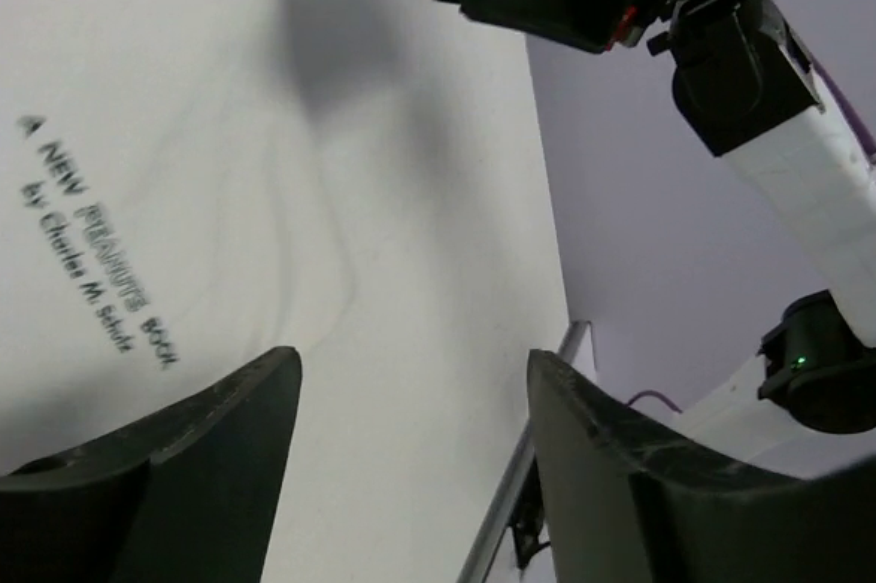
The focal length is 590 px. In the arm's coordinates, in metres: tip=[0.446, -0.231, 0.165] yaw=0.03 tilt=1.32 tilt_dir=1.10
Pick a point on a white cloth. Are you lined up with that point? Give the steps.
White cloth: pixel (152, 239)
Spot straight below the gripper: (127, 364)
Offset right in the image ≈ 0.010 m
Offset up in the image ≈ 0.048 m
Image right, in the arm's axes = (cos(yaw), sin(yaw)) = (cos(0.03), sin(0.03)) = (1.000, 0.030)
Image up, in the arm's axes = (-sin(yaw), cos(yaw)) = (-0.030, 1.000)
Move = offset right × image right + offset up × image up = 0.010 × (1.000, 0.030) + 0.048 × (-0.030, 1.000) = (0.009, 0.048) m
Target = tip + move = (0.446, -0.231) + (0.009, 0.048) = (0.455, -0.183) m
Length of the move = √(0.009² + 0.048²) = 0.049 m
Lined up (within 0.02 m)? 0.049 ≥ 0.02, so no
